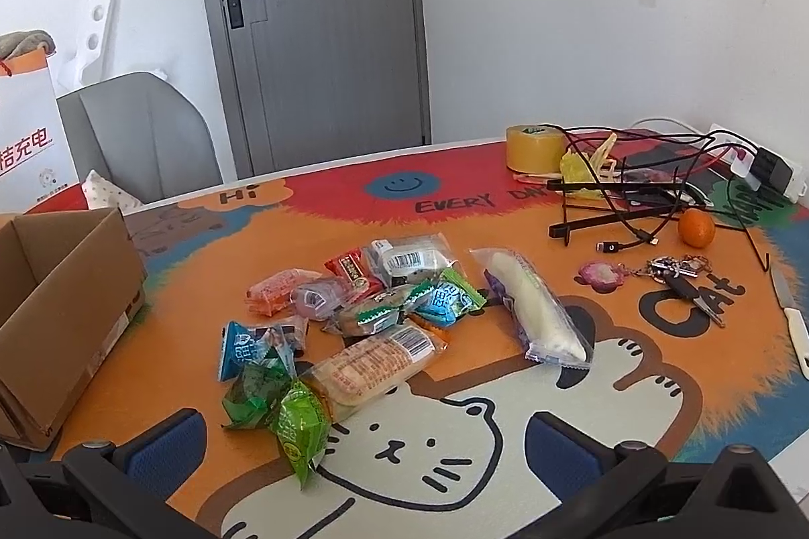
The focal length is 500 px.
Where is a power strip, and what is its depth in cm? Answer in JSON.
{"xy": [763, 173], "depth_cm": 48.6}
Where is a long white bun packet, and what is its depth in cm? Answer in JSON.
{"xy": [536, 313], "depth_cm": 33.2}
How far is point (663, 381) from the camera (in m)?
0.304
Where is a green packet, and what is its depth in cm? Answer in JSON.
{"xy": [300, 427], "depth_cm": 27.3}
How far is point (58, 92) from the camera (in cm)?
163.2
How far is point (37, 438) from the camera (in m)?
0.292
